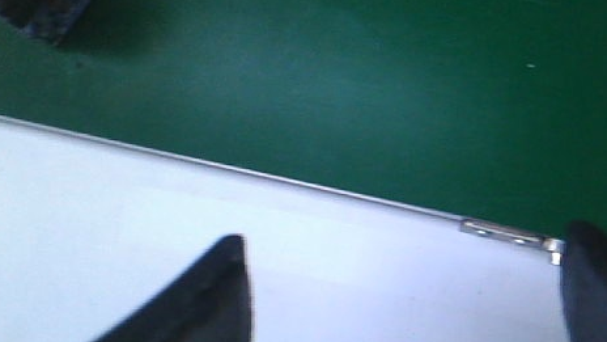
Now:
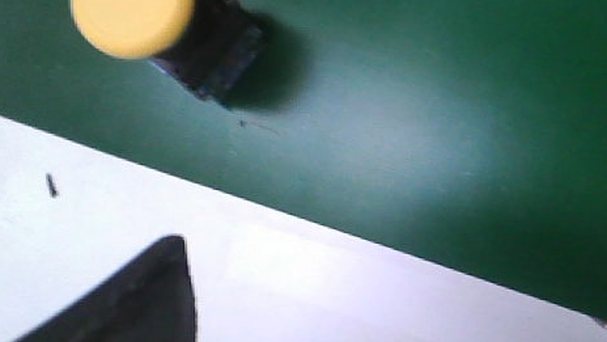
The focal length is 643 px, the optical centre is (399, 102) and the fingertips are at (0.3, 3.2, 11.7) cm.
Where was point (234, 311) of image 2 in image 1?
[129, 270]
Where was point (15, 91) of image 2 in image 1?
out of view
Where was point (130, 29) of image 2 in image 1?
out of view
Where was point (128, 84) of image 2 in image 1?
out of view
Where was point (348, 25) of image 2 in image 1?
out of view
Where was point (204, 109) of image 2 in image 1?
[40, 54]
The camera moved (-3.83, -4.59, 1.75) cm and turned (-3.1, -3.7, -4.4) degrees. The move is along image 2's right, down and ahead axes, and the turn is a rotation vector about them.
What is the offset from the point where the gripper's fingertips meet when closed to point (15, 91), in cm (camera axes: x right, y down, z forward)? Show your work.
Match in image 1: out of view, so can't triangulate
Depth ≈ 27.9 cm
Right of the camera ≈ -16.5 cm
Down from the camera ≈ -0.5 cm
From the fingertips = (right, down, depth) - fingertips = (-16.5, -0.5, 27.9) - (0.3, 3.2, 11.7) = (-16.8, -3.7, 16.2) cm
Between the fingers? no
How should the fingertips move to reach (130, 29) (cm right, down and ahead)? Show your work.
Match in image 1: out of view, so can't triangulate
Depth ≈ 19.1 cm
Right of the camera = (x - centre x) · depth / focal length = (130 - 399) · 19.1 / 643 = -8.0 cm
Down from the camera = (y - centre y) · depth / focal length = (29 - 102) · 19.1 / 643 = -2.2 cm
From the fingertips = (right, down, depth) - fingertips = (-8.0, -2.2, 19.1) - (0.3, 3.2, 11.7) = (-8.3, -5.4, 7.4) cm
Between the fingers? no
